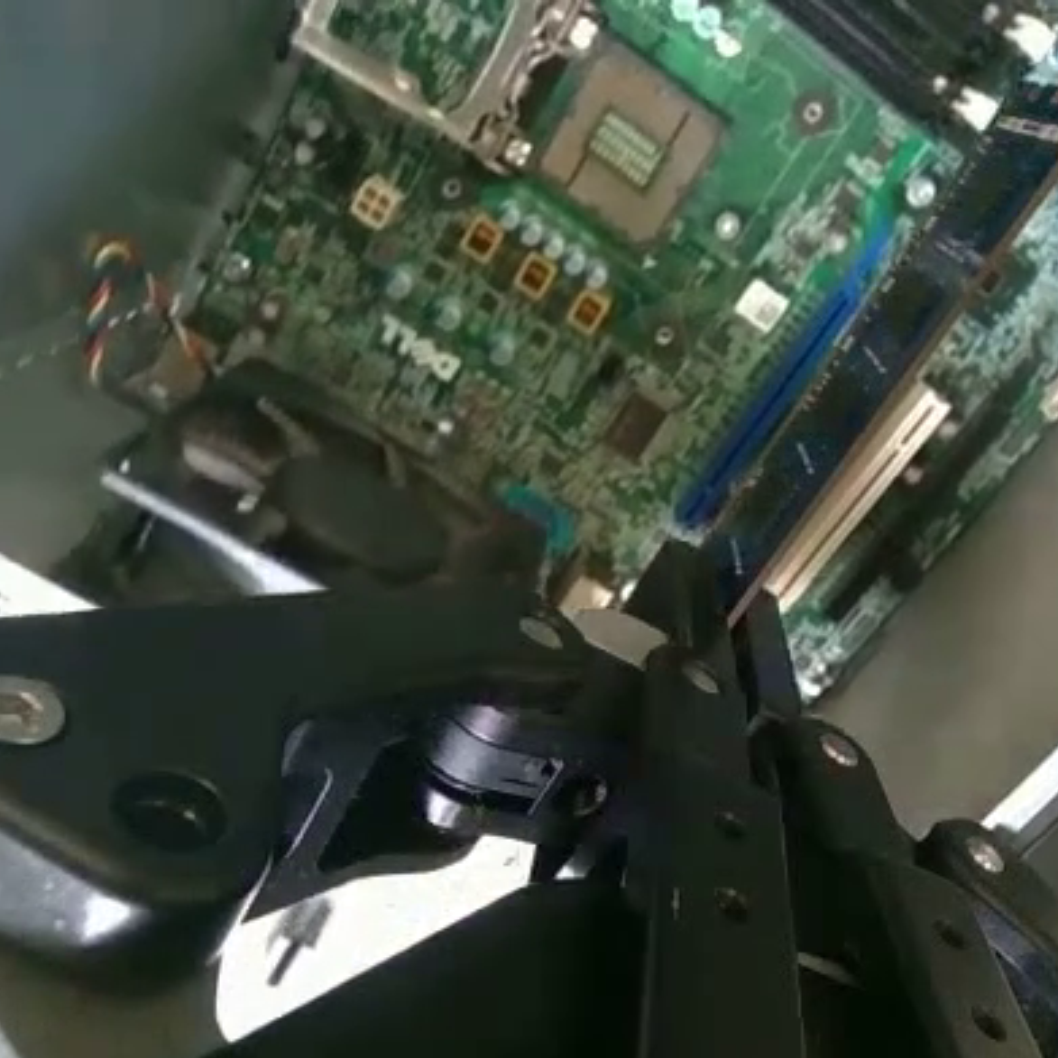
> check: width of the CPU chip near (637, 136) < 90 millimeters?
Yes.
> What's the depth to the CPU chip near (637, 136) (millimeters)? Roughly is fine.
306 millimeters.
